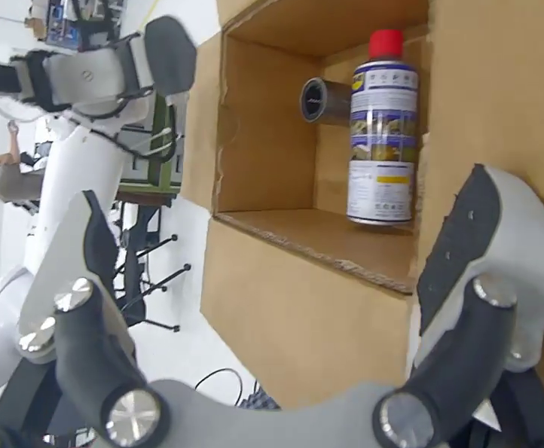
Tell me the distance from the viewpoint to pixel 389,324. 214 mm
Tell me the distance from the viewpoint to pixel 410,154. 339 mm
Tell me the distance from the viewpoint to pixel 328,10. 324 mm
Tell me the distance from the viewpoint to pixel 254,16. 351 mm
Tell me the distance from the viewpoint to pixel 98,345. 75 mm
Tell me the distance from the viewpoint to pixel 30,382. 79 mm
